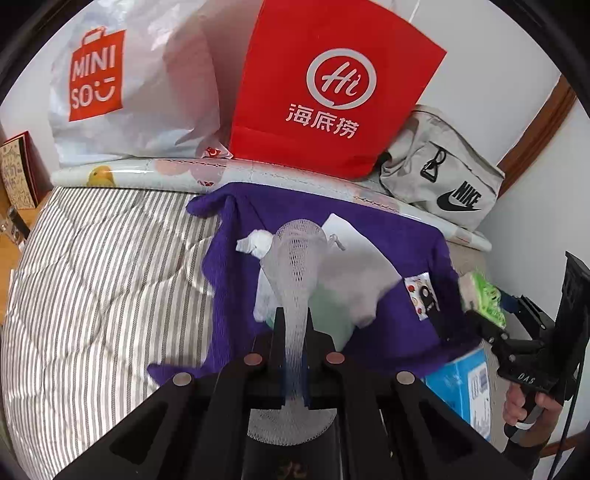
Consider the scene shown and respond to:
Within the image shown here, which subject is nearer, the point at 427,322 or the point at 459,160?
the point at 427,322

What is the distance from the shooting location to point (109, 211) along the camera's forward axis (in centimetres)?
20.0

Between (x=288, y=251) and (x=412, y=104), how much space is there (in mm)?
278

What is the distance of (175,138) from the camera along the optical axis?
0.207 metres

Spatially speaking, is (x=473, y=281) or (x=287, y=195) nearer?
(x=473, y=281)

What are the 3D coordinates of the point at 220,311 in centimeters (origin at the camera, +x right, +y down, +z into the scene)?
(-5.3, 4.2, 16.1)

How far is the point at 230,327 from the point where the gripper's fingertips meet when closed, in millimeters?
58

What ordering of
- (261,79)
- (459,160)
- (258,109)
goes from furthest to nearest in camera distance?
1. (459,160)
2. (258,109)
3. (261,79)

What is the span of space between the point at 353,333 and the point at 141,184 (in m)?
0.289

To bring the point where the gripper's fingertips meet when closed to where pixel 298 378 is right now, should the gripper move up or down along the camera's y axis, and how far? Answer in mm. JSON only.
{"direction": "down", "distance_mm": 21}

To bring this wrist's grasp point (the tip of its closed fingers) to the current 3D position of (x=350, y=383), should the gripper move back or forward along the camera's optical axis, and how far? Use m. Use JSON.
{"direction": "back", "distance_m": 0.068}

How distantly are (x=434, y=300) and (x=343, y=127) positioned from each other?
0.271 meters

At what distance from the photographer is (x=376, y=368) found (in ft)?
0.667

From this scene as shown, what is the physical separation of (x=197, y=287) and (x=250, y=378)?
5.96 inches

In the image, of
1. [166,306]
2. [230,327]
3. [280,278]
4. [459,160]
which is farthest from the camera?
[459,160]

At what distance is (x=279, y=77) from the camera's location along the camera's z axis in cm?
19.9

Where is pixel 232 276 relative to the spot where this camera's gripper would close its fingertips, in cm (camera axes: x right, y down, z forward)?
(-5.0, -1.8, 5.6)

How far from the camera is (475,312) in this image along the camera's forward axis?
154 millimetres

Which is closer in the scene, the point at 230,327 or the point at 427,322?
the point at 230,327

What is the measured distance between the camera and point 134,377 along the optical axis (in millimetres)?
139

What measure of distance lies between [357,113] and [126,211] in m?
0.307

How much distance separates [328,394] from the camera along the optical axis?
6.3 cm

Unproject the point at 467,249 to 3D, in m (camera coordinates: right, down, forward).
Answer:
(0.415, -0.018, 0.416)

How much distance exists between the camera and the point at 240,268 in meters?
0.199

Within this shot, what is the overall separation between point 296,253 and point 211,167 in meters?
0.167

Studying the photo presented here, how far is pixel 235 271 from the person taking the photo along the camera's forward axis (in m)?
0.193

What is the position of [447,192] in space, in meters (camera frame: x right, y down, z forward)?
(0.276, -0.114, 0.322)
